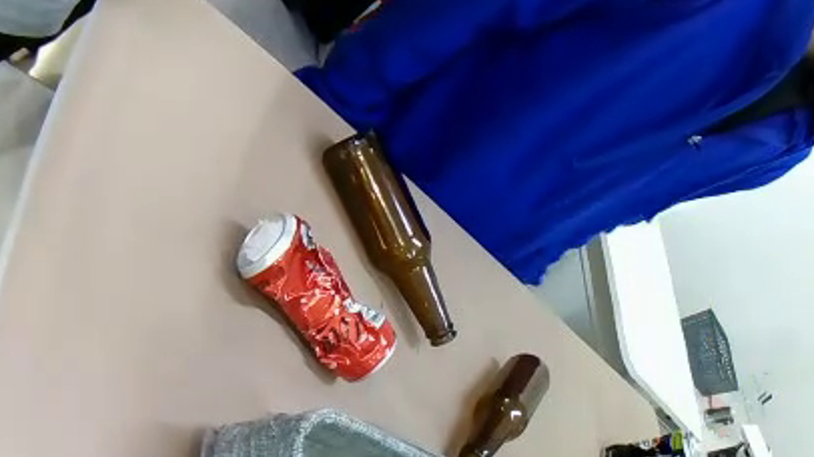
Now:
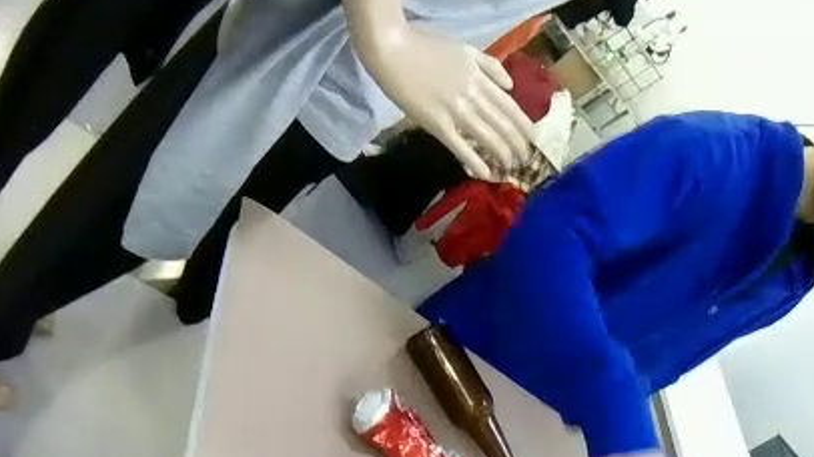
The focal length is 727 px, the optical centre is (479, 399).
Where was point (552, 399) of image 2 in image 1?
[500, 249]
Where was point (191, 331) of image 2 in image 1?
hidden
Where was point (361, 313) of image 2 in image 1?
[269, 113]
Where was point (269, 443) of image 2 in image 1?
[113, 291]
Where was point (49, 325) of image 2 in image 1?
out of view
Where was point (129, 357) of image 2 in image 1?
[7, 164]
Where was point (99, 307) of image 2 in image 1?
out of view
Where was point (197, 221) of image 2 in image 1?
out of view
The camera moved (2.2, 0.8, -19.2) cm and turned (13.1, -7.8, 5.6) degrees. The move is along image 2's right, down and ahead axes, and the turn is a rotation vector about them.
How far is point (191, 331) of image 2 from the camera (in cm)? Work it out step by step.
Same point in image 1: hidden, so can't triangulate
Estimated depth ≈ 171.2 cm
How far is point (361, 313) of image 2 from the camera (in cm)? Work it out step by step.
Same point in image 1: (269, 113)
Lens distortion: too large to triangulate
Estimated depth ≈ 76.9 cm
